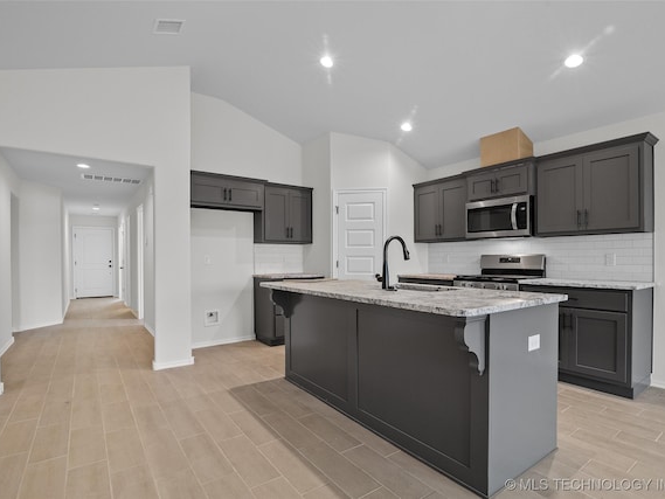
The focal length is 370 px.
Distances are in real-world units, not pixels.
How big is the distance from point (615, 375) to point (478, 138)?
2954 millimetres

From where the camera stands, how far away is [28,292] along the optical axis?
20.8 feet

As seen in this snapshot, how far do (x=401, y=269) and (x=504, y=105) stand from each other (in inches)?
97.6

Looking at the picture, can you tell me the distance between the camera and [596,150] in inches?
138

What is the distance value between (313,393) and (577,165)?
3368 mm

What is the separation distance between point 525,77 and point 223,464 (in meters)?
3.99

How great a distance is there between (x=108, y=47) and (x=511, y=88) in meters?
3.84

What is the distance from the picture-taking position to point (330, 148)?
17.3 ft

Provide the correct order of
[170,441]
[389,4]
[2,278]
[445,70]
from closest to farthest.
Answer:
[170,441], [389,4], [445,70], [2,278]

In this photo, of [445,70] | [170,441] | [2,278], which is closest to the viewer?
[170,441]

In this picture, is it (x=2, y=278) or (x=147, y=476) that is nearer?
(x=147, y=476)

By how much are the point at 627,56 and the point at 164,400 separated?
4747 millimetres

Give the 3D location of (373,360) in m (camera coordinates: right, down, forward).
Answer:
(0.28, 0.76, 2.54)

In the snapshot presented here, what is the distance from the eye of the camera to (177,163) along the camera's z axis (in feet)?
13.8

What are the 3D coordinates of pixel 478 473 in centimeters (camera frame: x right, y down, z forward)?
(74, 113, 185)

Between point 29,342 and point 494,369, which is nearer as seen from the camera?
point 494,369

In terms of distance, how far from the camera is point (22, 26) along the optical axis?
2.98 meters

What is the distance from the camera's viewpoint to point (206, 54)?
13.0ft

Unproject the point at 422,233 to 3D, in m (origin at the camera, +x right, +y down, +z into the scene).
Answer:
(1.33, -0.24, 5.45)

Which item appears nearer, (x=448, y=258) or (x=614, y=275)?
(x=614, y=275)

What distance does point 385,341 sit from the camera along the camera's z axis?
7.99 ft

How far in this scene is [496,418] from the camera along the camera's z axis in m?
1.84

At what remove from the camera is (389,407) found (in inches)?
94.9
